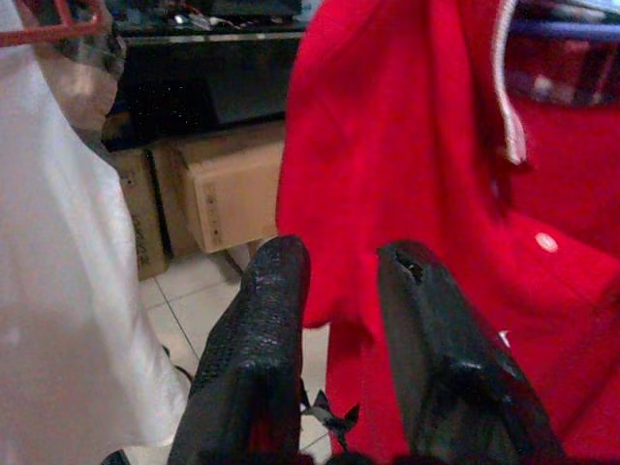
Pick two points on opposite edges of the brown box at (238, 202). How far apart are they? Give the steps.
Real span: about 27.0 cm
Edges: (225, 133), (246, 241)
Span in pixels = sqrt((246 - 225)^2 + (241 - 133)^2) = 110 px
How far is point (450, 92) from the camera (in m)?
0.195
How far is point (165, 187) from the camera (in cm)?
106.7
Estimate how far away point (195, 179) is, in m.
0.859
